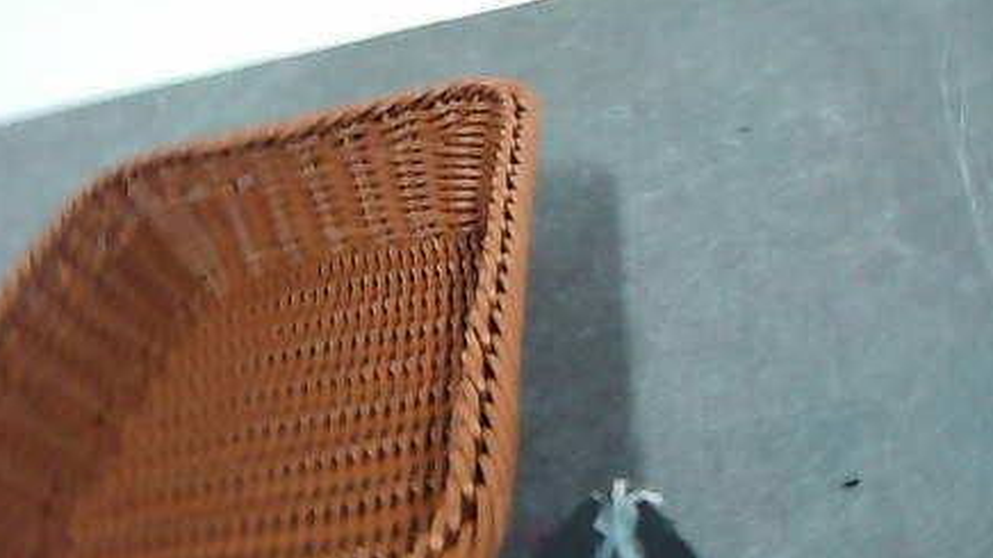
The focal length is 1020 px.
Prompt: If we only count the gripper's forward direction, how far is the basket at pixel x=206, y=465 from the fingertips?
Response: Roughly 19.4 cm.

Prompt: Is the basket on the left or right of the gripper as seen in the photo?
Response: The answer is left.

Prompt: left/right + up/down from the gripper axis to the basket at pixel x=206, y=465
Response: The gripper should go 14.3 cm left and 10.1 cm down.

